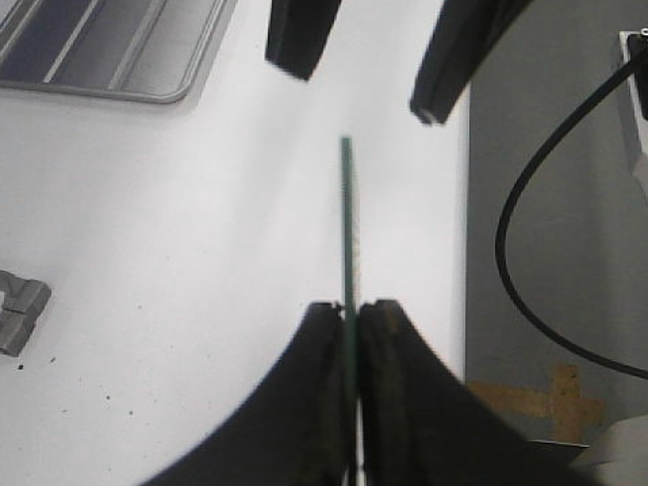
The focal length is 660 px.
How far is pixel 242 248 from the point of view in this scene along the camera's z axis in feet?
1.220

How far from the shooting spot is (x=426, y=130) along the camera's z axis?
41.4cm

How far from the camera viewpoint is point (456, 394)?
0.089 metres

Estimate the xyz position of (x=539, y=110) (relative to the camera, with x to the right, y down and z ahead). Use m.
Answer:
(0.448, -0.276, 1.354)

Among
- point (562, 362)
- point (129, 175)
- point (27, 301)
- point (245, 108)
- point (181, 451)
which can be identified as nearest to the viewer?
point (181, 451)

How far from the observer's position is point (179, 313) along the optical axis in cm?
35.2

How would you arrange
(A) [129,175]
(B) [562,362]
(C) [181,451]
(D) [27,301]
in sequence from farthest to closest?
(B) [562,362], (A) [129,175], (D) [27,301], (C) [181,451]

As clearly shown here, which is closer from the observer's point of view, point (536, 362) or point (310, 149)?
point (310, 149)

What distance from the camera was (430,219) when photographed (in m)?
0.377

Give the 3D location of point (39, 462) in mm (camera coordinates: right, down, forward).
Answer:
(-127, 98, 314)

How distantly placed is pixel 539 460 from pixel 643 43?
1.463ft

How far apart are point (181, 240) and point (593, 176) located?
1072 mm

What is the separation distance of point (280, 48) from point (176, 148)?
23.5 cm

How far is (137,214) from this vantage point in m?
0.388

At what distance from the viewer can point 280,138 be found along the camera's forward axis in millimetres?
416

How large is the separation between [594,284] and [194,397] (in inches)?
37.87

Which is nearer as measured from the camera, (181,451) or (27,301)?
(181,451)

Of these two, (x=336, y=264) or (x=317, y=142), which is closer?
(x=336, y=264)

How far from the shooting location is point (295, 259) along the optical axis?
0.367 m

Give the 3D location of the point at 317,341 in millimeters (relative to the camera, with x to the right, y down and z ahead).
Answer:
(-1, 16, 109)

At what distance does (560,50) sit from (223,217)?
128.4 centimetres

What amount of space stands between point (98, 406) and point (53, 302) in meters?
0.066

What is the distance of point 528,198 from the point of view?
1237mm
